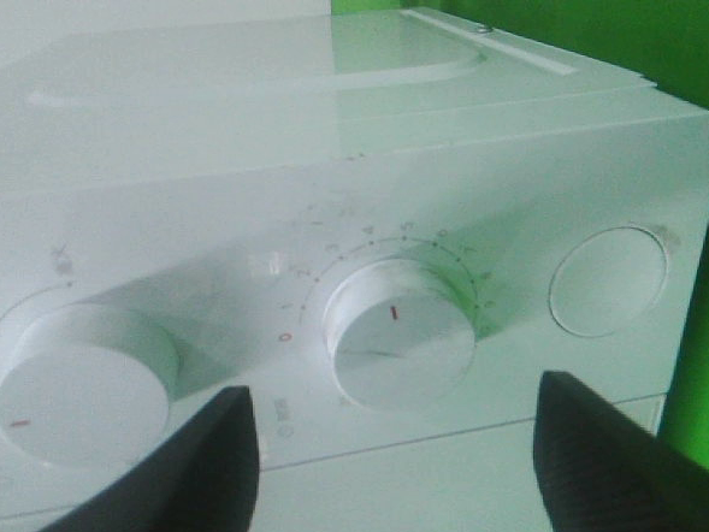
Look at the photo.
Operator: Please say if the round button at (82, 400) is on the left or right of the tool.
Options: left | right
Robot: left
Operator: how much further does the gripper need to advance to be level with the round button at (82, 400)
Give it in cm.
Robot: 1.5 centimeters
